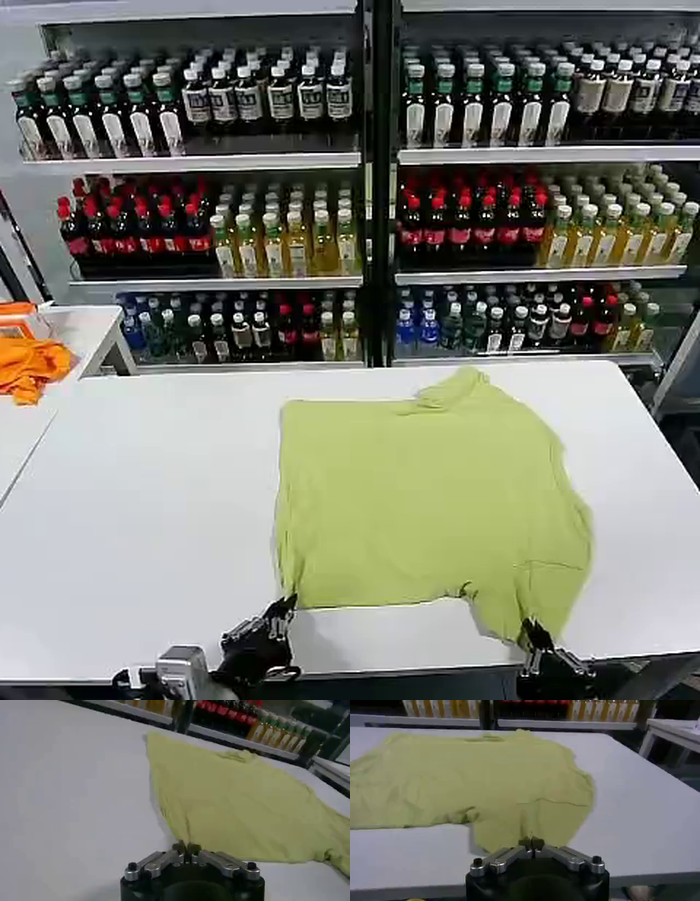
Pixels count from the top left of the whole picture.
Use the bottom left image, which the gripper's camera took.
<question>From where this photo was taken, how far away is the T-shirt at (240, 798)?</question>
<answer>38.6 centimetres</answer>
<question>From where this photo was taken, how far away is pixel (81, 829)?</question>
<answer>20.6 centimetres</answer>
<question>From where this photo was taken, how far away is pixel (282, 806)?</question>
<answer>41.8 centimetres</answer>
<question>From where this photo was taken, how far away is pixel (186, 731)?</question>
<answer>103.2 centimetres</answer>
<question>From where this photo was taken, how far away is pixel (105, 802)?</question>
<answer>25.2 centimetres</answer>
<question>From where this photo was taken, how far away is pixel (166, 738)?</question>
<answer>52.6 centimetres</answer>
